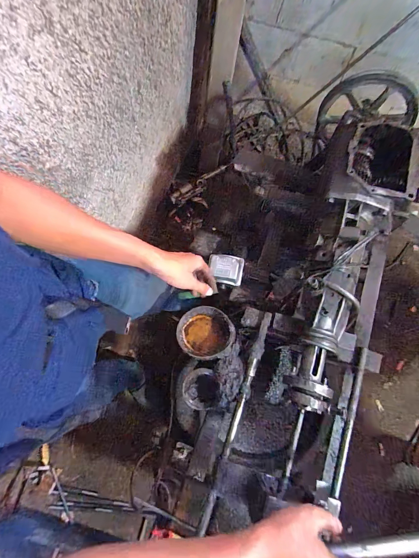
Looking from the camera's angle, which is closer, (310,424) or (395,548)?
(395,548)

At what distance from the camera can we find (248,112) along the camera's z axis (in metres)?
1.61

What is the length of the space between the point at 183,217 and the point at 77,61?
0.81 meters

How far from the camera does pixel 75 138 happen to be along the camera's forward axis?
0.83 m

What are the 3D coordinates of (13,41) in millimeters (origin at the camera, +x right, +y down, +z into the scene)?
(-386, -469, 580)

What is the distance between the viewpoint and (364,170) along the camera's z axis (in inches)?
26.61

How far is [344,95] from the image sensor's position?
0.72m

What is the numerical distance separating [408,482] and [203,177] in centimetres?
151.4

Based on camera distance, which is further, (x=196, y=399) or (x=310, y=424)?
(x=310, y=424)

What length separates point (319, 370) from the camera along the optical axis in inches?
21.78

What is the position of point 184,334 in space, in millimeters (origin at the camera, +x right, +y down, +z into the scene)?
(-58, 127, 672)

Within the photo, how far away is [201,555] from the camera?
290mm

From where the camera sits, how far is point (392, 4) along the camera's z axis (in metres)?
1.03

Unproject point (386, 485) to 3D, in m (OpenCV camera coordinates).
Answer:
(0.668, 0.782, 1.111)

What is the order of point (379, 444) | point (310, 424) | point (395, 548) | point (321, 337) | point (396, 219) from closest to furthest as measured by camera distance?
point (395, 548) < point (321, 337) < point (396, 219) < point (310, 424) < point (379, 444)

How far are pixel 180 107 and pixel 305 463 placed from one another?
147.1 centimetres

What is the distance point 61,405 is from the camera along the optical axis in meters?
0.45

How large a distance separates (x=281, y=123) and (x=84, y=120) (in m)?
1.10

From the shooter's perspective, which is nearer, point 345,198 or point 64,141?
point 345,198

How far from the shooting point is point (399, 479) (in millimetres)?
1105

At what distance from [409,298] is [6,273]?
4.915 ft

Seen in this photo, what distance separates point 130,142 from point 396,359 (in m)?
1.39

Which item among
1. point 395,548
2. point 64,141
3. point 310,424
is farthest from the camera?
point 310,424
